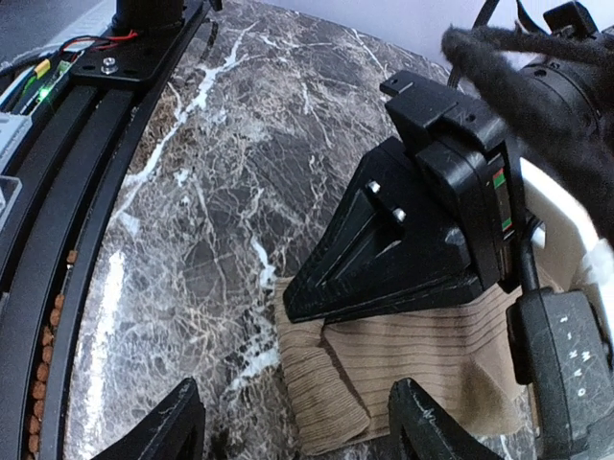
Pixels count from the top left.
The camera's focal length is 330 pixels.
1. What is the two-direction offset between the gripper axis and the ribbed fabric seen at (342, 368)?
1.9 cm right / 2.8 cm down.
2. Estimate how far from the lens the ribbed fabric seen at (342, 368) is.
13.8 cm.
